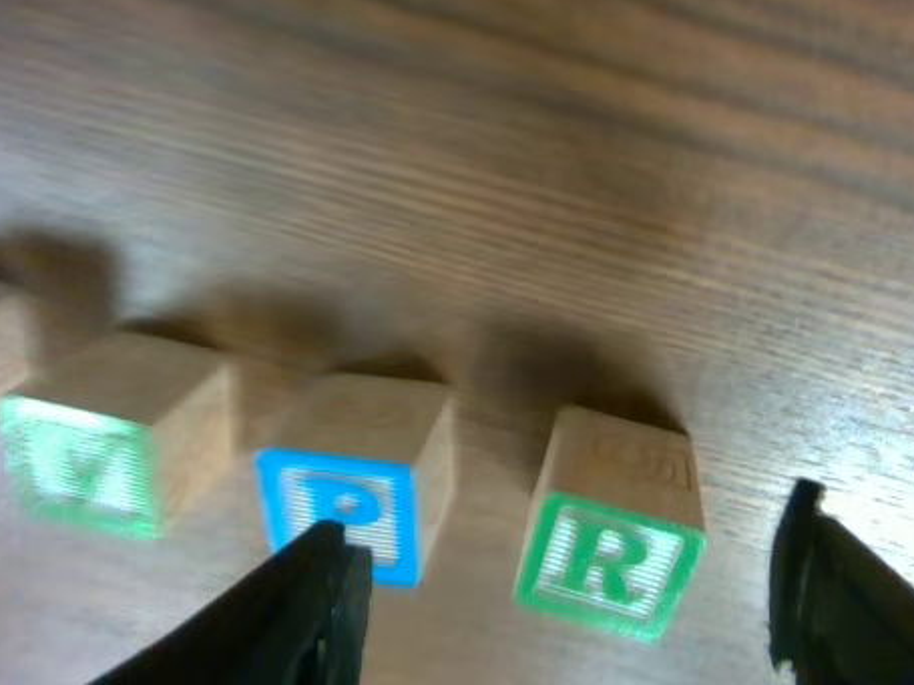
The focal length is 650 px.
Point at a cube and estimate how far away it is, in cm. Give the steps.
Pixel: (615, 541)
Endpoints: (591, 624), (644, 426)
Size in the image = sqrt((644 - 591)^2 + (624 - 426)^2) = 205 px
Physical size ≈ 4.0 cm
Distance from the camera = focal length * physical size / size in the image = 650 * 4.0 / 205 = 12.7 cm
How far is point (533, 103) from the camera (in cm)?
11.9
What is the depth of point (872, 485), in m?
0.14
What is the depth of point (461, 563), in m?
0.17
